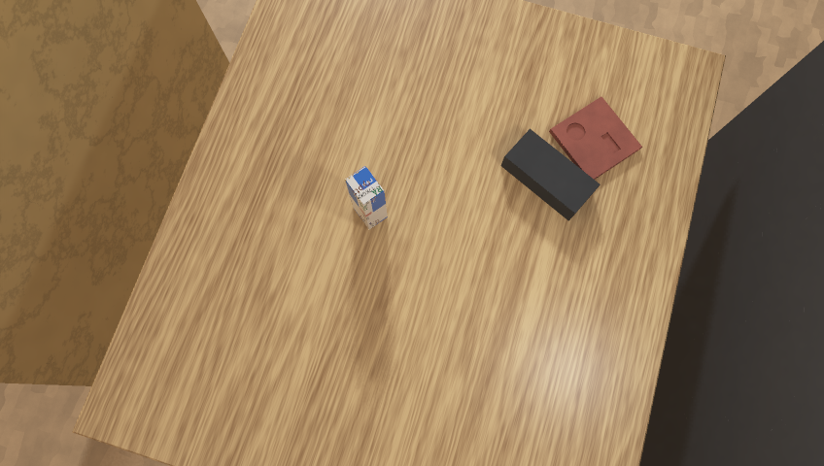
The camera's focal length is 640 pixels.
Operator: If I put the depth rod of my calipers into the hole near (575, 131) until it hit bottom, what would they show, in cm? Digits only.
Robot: 0.3
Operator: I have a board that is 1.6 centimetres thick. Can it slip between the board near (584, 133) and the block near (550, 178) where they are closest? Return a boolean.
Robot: False
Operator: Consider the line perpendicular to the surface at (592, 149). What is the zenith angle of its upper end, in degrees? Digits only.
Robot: 0
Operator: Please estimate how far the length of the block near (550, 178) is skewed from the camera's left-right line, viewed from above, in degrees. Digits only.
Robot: 42
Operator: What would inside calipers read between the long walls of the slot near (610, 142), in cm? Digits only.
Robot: 1.1
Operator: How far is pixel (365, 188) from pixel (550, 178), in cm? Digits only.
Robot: 25.1
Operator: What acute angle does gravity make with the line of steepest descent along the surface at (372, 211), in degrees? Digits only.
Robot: 0
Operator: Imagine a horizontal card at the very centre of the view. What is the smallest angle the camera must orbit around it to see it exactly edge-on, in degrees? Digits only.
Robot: 75
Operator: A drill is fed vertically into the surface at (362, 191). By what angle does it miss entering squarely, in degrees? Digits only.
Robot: 1
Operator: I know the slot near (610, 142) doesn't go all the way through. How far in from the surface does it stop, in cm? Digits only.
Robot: 0.3
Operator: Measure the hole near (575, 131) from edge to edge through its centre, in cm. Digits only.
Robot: 2.6
